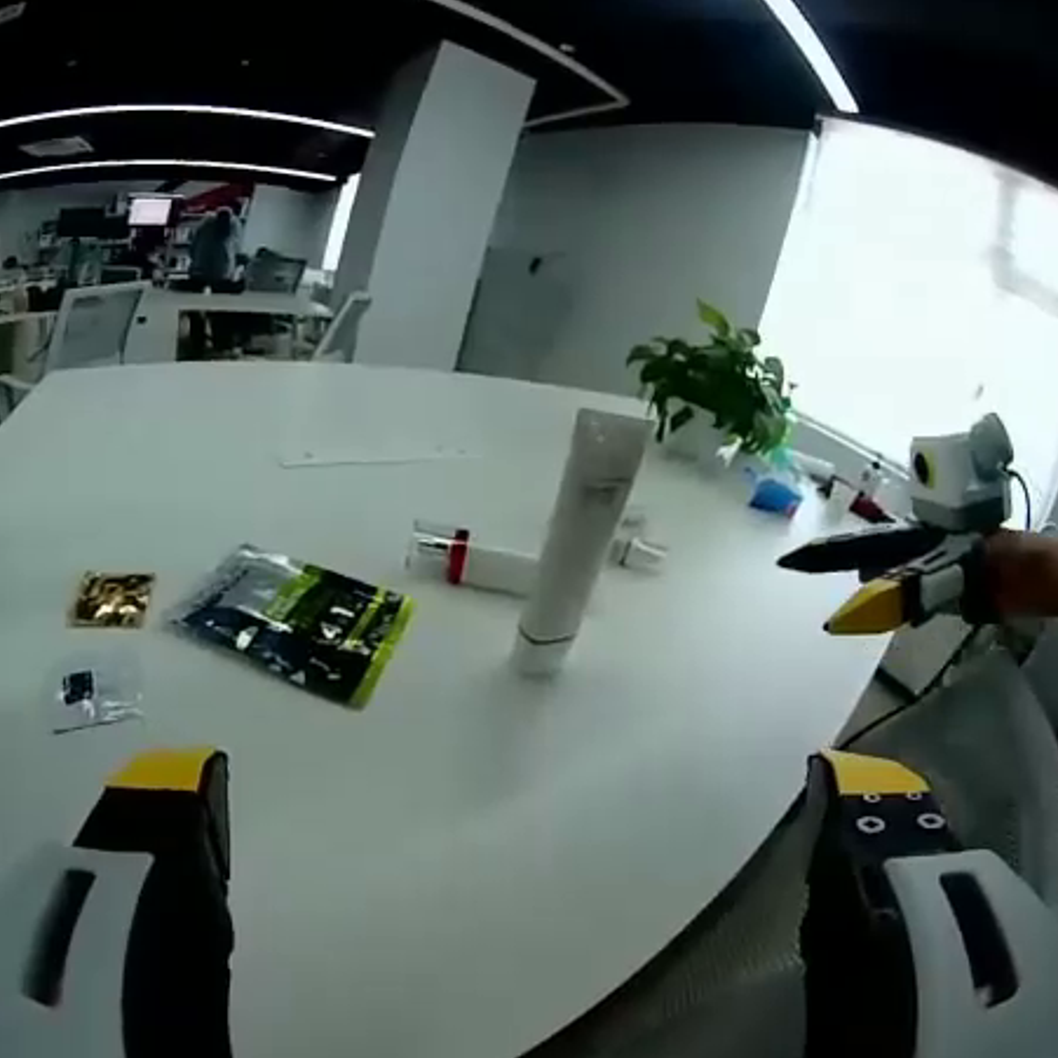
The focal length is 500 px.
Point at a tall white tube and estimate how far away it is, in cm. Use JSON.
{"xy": [608, 444], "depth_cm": 27.2}
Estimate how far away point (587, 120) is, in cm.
273.4
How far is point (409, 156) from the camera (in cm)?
221.8
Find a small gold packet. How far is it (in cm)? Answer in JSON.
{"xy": [113, 597], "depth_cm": 27.2}
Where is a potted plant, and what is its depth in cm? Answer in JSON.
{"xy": [716, 378], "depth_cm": 97.2}
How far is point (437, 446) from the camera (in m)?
0.71
